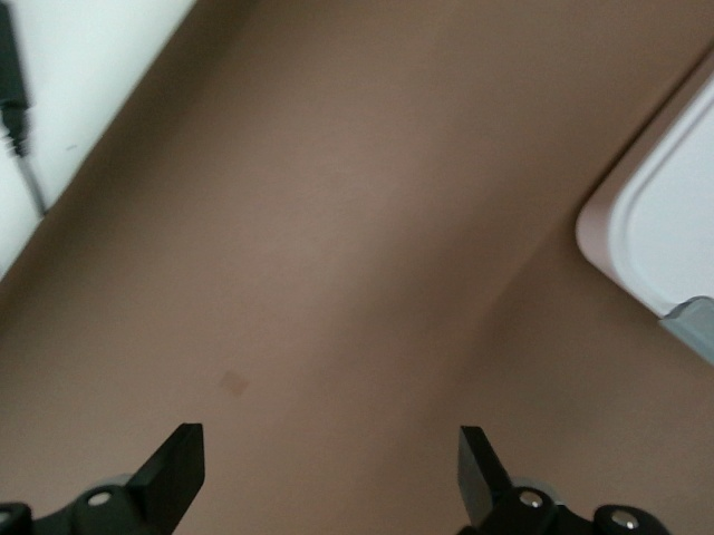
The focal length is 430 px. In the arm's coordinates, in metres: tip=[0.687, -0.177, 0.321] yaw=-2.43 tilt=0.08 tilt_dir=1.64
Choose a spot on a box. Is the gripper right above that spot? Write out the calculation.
Box: pixel (657, 223)
Where the gripper would land: (364, 286)
Offset right in the image ≈ 0.225 m
Offset up in the image ≈ 0.068 m
Image right, in the arm's axes = (cos(yaw), sin(yaw)) = (cos(-2.43), sin(-2.43)) = (-0.757, -0.653)
Image up, in the arm's axes = (-sin(yaw), cos(yaw)) = (0.653, -0.757)
Move = offset right · image right + offset up · image up = 0.225 · (-0.757, -0.653) + 0.068 · (0.653, -0.757) = (-0.126, -0.198) m
Goal = tip + move = (0.687, -0.177) + (-0.126, -0.198) = (0.561, -0.375) m
Length of the move = √((-0.126)² + (-0.198)²) = 0.235 m
Lined up (within 0.02 m)? 0.235 ≥ 0.02, so no
